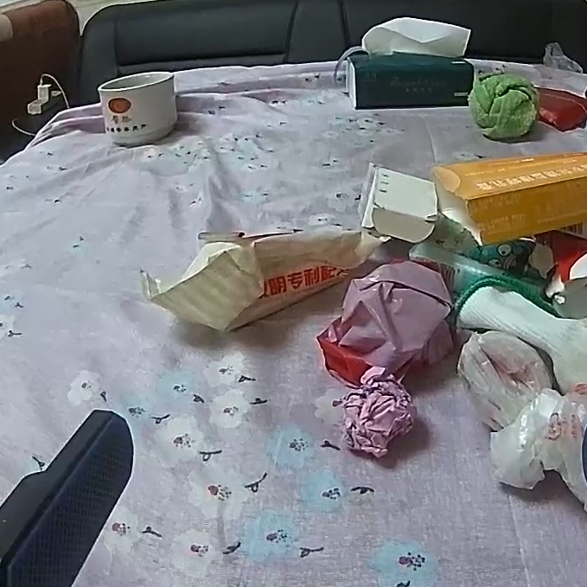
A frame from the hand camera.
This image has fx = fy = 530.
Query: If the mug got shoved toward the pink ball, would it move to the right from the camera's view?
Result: yes
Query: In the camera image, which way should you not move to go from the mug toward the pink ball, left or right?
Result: left
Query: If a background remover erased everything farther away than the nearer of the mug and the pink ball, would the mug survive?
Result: no
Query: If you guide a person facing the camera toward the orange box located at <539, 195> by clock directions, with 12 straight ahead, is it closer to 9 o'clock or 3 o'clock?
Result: 9 o'clock
